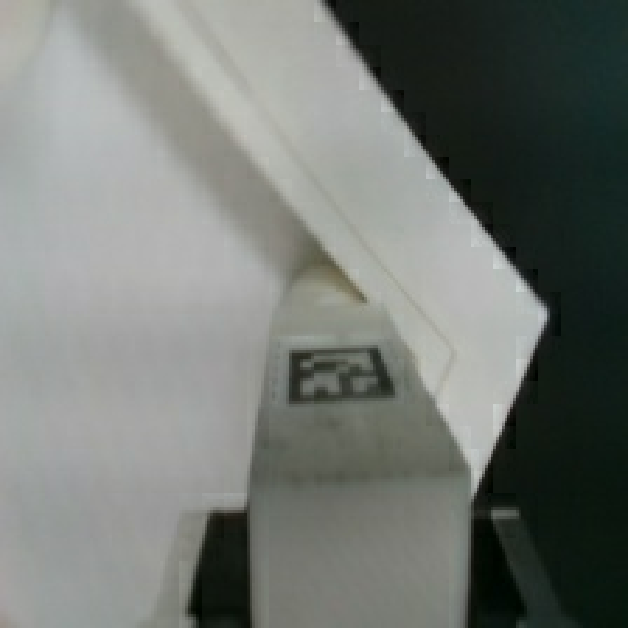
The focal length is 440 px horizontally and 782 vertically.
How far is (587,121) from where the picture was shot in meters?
0.150

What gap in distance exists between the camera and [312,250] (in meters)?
0.145

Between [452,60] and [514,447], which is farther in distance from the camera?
[514,447]

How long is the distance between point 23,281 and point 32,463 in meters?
0.035

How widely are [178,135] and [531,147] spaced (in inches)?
4.54

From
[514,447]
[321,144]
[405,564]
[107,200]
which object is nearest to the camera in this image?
[405,564]

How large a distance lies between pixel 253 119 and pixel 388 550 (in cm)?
7.3

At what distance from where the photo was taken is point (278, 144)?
11.4 cm

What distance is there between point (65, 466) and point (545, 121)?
0.566ft

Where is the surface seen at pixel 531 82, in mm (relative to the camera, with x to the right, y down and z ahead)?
(70, -42, 146)

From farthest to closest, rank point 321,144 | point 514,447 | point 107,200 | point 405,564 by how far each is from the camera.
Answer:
point 514,447
point 107,200
point 321,144
point 405,564

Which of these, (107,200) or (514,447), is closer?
(107,200)

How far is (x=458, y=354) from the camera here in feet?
0.415

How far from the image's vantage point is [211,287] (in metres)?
0.144

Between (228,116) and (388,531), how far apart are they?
75 mm

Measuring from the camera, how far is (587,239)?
0.155m

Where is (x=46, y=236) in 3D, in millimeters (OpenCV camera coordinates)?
(-84, -13, 138)

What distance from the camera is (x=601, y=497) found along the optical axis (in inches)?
6.68

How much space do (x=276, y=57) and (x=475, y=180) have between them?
0.244 ft

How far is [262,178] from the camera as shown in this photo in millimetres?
140

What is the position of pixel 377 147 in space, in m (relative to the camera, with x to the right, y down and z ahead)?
(0.015, -0.024, 0.116)

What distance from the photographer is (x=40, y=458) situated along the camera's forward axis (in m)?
0.147

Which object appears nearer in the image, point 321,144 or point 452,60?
point 321,144
